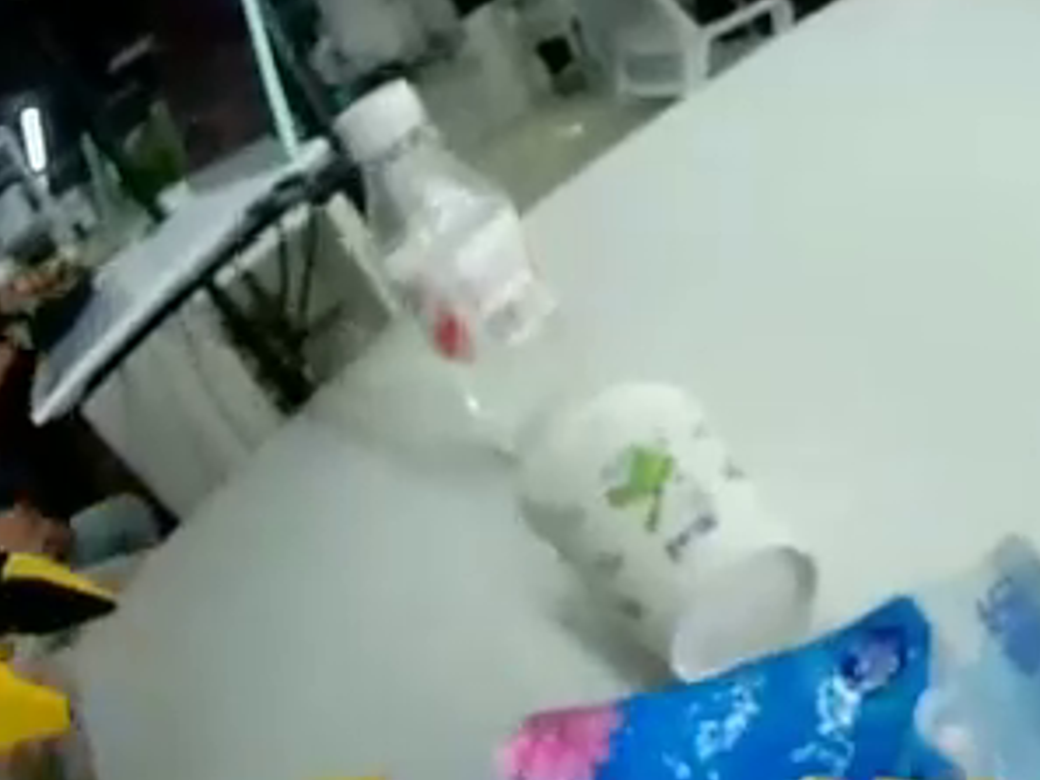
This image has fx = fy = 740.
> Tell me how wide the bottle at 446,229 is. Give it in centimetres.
approximately 5.8 cm
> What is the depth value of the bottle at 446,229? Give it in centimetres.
approximately 26.9 cm
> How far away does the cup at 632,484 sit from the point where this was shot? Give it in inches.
approximately 8.4 in
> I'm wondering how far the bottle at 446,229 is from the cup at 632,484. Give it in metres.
approximately 0.128 m
